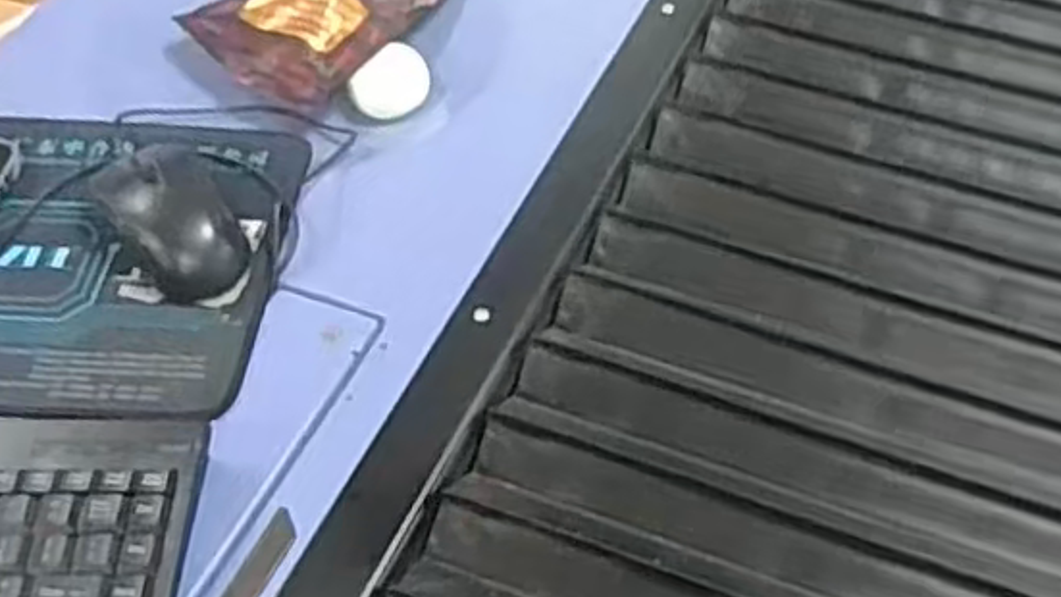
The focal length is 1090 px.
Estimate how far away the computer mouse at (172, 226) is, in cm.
56.9
